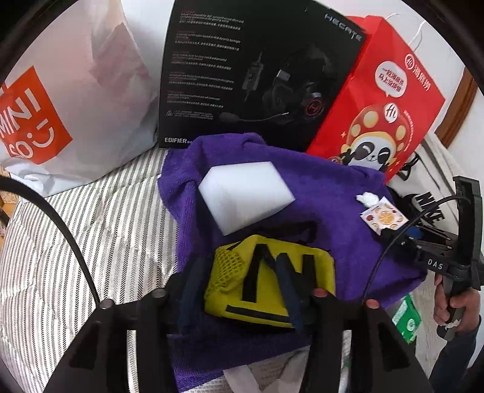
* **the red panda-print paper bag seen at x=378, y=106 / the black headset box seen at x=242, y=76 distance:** 19.8cm
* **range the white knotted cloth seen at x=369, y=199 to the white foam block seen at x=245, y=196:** 23.8cm
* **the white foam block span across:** 5.3cm
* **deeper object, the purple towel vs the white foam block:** the purple towel
